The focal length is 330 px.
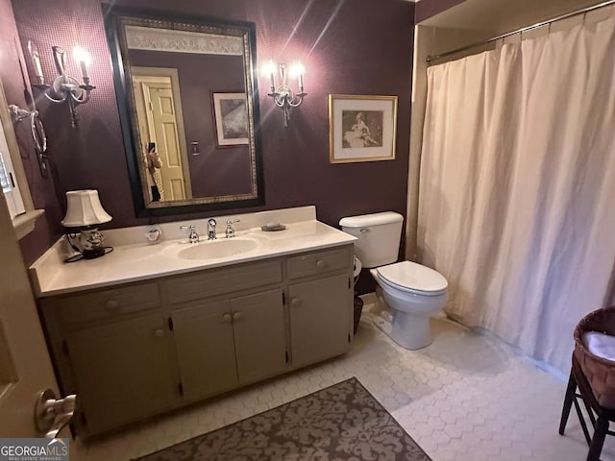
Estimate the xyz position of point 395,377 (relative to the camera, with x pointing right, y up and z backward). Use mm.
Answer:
(523, -877, -1972)

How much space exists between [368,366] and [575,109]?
1.79 m

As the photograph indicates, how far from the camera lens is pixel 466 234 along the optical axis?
2.33m

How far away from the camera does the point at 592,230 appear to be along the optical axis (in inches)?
65.4

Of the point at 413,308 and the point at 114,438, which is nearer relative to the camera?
the point at 114,438

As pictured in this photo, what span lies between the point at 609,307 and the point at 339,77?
1950 mm

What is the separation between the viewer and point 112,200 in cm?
183

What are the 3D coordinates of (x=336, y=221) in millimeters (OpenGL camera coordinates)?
(220, 68, -2486)

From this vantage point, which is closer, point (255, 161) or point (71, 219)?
point (71, 219)

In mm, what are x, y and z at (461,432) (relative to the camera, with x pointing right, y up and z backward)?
(741, -971, -1593)

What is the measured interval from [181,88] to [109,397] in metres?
1.62

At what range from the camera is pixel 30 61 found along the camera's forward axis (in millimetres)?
1553

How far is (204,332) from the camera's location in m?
1.65

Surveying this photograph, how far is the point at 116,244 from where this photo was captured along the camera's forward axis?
1.85m

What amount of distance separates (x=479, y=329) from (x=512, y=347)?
0.24m

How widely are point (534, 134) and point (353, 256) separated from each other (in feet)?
3.99

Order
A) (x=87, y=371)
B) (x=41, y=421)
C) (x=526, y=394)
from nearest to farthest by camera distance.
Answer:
1. (x=41, y=421)
2. (x=87, y=371)
3. (x=526, y=394)

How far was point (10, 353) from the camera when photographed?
0.51m

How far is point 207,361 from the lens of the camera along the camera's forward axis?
1690 mm

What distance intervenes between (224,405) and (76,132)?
163 cm

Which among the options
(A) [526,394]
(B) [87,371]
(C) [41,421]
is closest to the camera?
(C) [41,421]

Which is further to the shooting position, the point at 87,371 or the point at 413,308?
the point at 413,308

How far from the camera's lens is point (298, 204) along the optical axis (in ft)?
7.62
